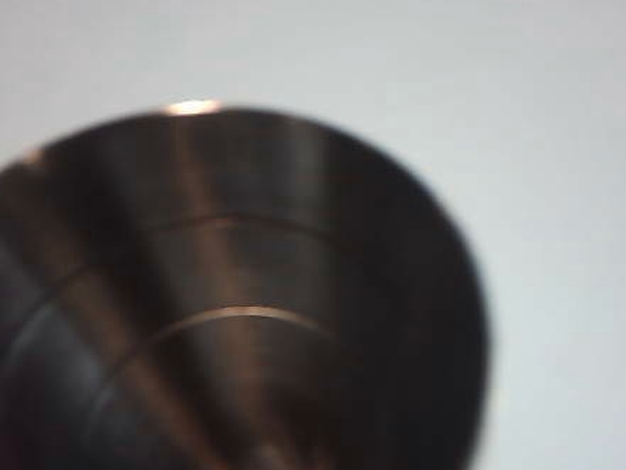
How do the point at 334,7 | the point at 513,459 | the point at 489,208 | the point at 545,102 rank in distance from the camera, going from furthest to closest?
the point at 334,7 → the point at 545,102 → the point at 489,208 → the point at 513,459

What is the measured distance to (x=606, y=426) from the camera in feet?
0.532

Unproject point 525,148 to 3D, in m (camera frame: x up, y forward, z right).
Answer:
(0.031, 0.230, 0.076)

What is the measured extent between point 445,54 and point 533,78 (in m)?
0.037

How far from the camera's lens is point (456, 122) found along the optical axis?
0.792 ft

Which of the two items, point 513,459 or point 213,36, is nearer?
point 513,459

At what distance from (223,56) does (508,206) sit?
0.141 metres

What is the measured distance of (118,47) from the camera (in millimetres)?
291

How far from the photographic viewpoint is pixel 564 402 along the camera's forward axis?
167mm

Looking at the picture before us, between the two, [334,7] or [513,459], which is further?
[334,7]

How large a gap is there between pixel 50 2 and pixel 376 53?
0.166 metres

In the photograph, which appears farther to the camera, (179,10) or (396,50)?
(179,10)

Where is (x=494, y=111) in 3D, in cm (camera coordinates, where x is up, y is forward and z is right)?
(4.7, 24.4, 6.9)

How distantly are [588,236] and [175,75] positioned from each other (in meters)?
0.175

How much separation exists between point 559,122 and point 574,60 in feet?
0.130

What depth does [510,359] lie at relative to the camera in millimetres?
177

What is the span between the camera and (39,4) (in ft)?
1.049

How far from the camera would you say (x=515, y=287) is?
7.55 inches

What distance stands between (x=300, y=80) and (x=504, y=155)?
8.9 centimetres

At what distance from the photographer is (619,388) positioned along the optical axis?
0.553 feet

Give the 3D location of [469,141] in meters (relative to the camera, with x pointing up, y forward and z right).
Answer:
(0.034, 0.235, 0.057)

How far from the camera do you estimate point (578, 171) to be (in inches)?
8.69

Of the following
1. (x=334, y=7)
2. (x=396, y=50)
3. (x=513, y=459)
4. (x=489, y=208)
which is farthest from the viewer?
(x=334, y=7)
